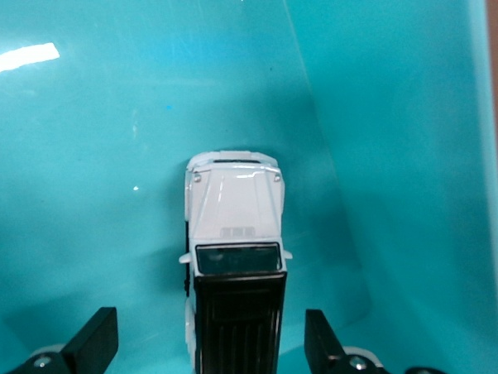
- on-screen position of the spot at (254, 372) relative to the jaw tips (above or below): below
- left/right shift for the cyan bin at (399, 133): 7.4 cm to the right
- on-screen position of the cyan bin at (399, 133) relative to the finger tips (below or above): above
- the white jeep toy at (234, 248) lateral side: right
